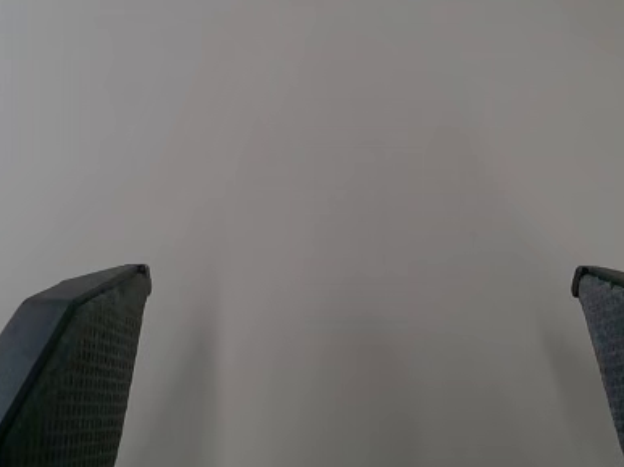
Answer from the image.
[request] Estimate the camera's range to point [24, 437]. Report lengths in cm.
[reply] Roughly 6 centimetres from the viewpoint.
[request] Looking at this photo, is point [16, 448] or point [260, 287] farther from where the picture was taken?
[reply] The farther one is point [260, 287].
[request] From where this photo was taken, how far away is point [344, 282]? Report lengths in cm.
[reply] 15 centimetres from the camera.
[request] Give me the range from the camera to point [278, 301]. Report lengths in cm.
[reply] Close to 14 centimetres.
